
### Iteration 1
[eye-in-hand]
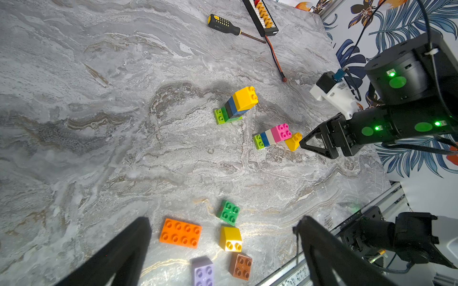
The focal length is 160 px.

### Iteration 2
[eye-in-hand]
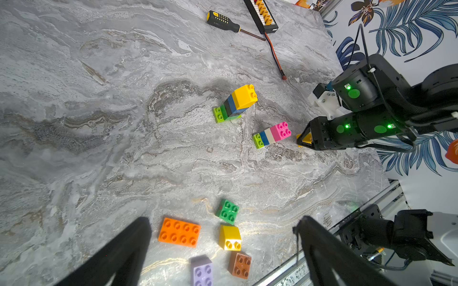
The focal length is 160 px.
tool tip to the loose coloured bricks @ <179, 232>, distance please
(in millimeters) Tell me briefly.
approx 207 mm
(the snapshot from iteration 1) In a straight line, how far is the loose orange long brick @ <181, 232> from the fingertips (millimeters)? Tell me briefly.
Looks like 209 mm.
